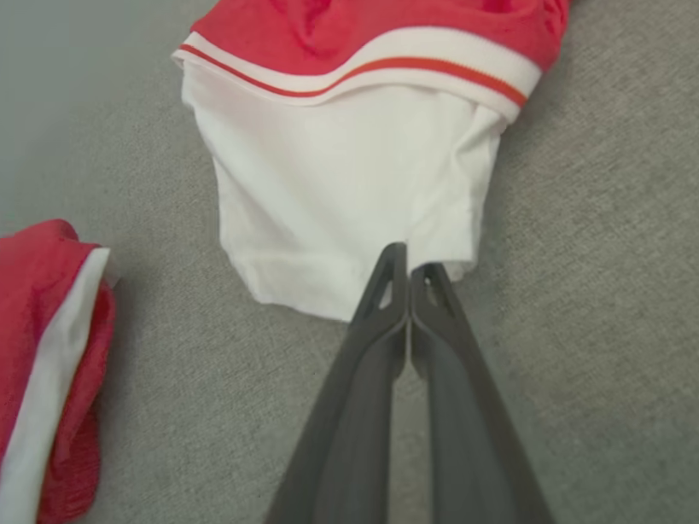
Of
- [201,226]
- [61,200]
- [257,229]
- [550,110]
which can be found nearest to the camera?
[550,110]

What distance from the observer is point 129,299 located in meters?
0.218

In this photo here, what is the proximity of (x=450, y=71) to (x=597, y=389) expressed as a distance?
99 millimetres

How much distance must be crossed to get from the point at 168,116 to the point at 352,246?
179 millimetres

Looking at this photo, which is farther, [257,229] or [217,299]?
[217,299]

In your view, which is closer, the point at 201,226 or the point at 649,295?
the point at 649,295

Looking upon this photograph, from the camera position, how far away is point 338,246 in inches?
5.24

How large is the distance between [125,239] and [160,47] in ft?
0.483

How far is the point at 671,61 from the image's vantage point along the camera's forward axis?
0.379 ft

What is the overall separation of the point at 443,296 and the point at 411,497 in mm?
77

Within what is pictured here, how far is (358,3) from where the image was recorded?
0.155 metres

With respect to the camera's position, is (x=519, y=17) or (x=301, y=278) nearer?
(x=519, y=17)

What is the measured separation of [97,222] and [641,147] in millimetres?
275

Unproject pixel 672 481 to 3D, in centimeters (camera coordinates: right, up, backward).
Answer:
(8.4, -5.8, -10.2)

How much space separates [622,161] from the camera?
118 millimetres

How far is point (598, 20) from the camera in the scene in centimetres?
13.0

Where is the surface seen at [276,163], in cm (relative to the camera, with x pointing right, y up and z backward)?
(-2.6, 3.5, -15.0)

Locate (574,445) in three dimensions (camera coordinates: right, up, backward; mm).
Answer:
(63, -51, -113)

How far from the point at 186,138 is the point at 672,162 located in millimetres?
223

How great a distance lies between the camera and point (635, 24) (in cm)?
12.3

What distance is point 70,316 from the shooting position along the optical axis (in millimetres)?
179

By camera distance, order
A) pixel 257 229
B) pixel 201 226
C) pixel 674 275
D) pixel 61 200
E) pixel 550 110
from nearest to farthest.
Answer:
pixel 674 275, pixel 550 110, pixel 257 229, pixel 201 226, pixel 61 200

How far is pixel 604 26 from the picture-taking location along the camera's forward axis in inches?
5.05
